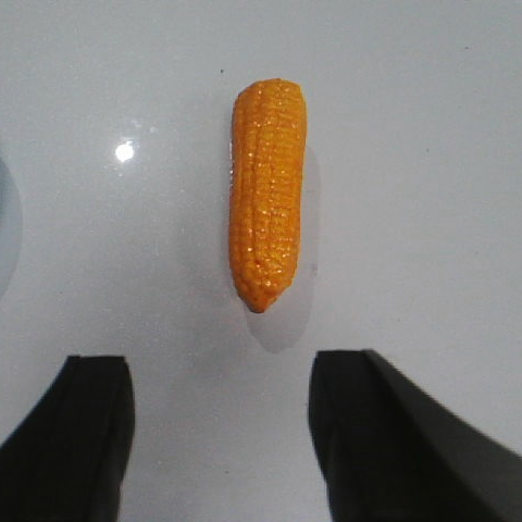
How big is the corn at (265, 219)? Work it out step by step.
Physical span ≈ 13.1 cm
Opposite edges: (263, 310), (270, 80)
Span in the image = √((270 - 263)² + (310 - 80)²) = 230 px
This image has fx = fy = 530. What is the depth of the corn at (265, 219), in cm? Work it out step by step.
Distance from the camera = focal length × physical span / span in the image = 530 × 13.1 / 230 = 30.2 cm
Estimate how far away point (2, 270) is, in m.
0.32
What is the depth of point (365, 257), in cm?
31.1
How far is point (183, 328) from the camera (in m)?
0.30
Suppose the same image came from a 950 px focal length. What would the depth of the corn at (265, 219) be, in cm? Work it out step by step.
Distance from the camera = focal length × physical span / span in the image = 950 × 13.1 / 230 = 54.1 cm
